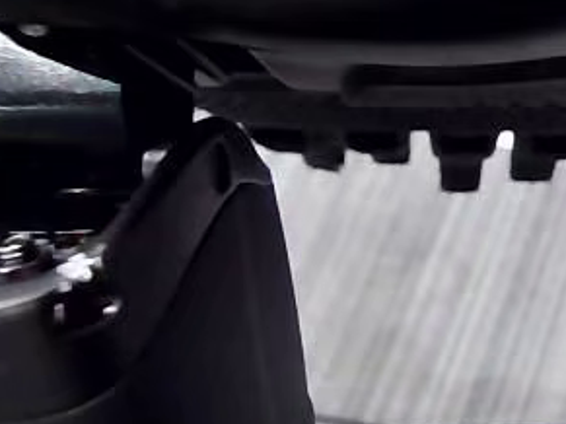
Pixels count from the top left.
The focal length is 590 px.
Prompt: Please tell me the depth of the spot at pixel (526,376) as seen from the camera. A rough figure will do.
Response: 55 cm

Prompt: Please tell me the depth of the spot at pixel (10,106) as seen from the camera. A rough figure will do.
Response: 6 cm

Prompt: Please tell me the depth of the spot at pixel (424,242) as seen from the camera. A rough figure will do.
Response: 62 cm

Prompt: Please tell me the depth of the spot at pixel (395,69) as seen from the camera. A rough figure will do.
Response: 5 cm

